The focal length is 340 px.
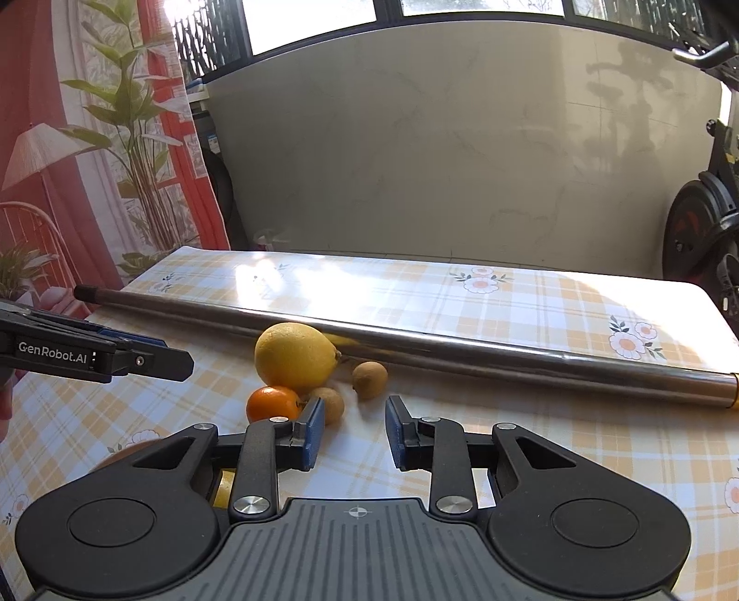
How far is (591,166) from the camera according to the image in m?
0.939

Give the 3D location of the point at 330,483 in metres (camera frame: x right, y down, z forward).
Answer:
(-0.015, 0.102, 0.205)

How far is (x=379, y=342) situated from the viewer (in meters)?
0.271

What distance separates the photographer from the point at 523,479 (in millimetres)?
62

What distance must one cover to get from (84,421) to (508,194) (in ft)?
4.510

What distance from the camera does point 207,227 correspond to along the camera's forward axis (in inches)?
39.42

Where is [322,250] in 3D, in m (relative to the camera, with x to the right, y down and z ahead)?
(-0.154, -0.357, 1.665)

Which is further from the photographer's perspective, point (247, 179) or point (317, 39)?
point (247, 179)

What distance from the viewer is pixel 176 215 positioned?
90.3 cm

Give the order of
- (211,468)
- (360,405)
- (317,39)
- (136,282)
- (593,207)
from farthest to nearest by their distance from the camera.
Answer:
(317,39)
(593,207)
(136,282)
(360,405)
(211,468)

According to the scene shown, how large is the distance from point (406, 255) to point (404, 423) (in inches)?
56.98

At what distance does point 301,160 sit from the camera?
1430mm

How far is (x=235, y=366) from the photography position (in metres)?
0.314

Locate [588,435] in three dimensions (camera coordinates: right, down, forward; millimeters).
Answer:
(160, 77, 188)

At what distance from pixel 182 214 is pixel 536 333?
995 millimetres

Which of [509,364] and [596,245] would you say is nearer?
[509,364]

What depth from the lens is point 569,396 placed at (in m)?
0.217

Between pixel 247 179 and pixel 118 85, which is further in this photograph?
pixel 247 179

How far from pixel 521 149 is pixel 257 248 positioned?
1302 millimetres

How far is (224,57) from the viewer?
134.2cm

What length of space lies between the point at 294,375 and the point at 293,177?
4.800 feet

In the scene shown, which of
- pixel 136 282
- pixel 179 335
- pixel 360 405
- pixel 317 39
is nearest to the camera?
pixel 360 405

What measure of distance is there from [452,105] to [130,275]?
121.2 cm
